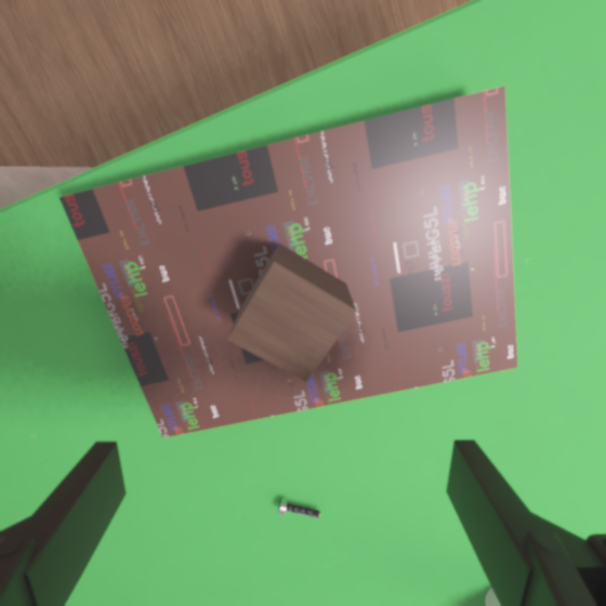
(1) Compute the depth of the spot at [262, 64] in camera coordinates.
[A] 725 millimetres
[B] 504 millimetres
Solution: A
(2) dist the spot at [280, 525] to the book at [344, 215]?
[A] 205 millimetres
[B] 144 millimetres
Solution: A
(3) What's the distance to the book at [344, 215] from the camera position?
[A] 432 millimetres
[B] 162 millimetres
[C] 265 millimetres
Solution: B
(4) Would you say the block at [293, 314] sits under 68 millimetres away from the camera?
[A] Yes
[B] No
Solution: B
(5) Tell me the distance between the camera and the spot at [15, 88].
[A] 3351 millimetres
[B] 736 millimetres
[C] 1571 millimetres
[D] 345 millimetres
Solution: B
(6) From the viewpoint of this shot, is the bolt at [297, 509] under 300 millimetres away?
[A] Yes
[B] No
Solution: A
